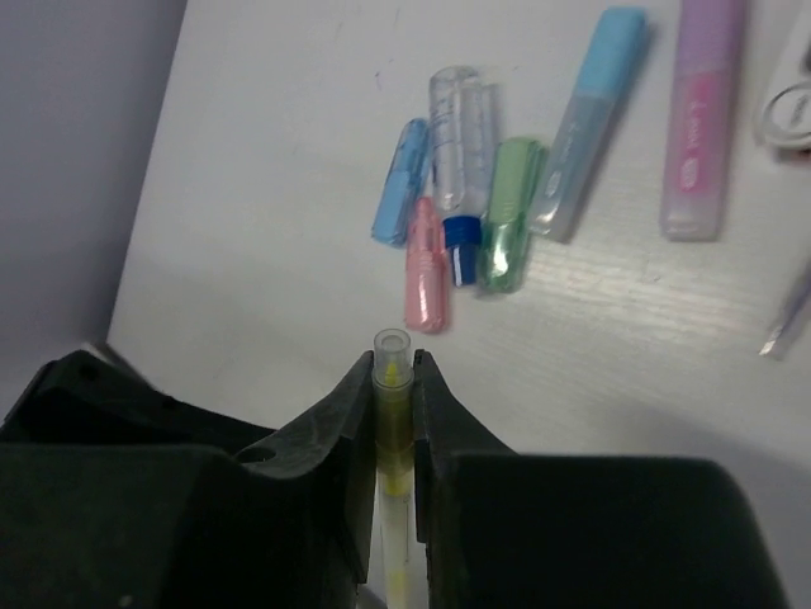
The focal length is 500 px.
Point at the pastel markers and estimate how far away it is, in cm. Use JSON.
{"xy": [513, 229], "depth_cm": 27.2}
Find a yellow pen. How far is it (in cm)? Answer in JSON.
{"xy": [392, 359], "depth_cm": 12.4}
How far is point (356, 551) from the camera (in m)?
0.067
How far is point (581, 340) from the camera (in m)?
0.252
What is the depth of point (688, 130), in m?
0.217
